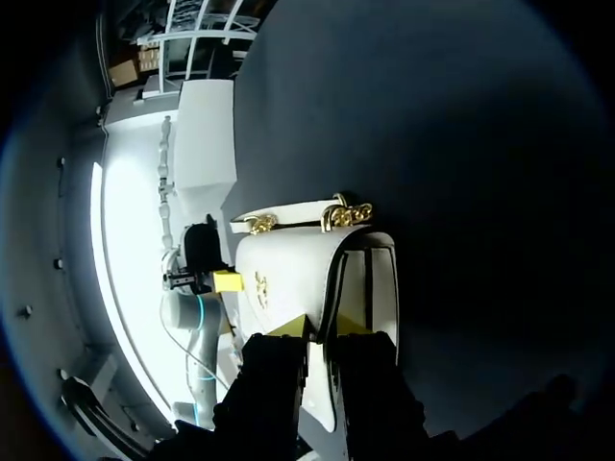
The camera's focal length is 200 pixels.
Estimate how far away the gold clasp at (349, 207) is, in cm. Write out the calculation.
Actual size: about 3.2 cm
Opposite edges: (321, 215), (368, 203)
Size in the image = sqrt((368 - 321)^2 + (215 - 203)^2) = 49 px
Depth = focal length * actual size / size in the image = 200 * 3.2 / 49 = 13.1 cm
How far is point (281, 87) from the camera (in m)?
0.200
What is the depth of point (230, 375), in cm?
246.1
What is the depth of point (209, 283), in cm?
27.7
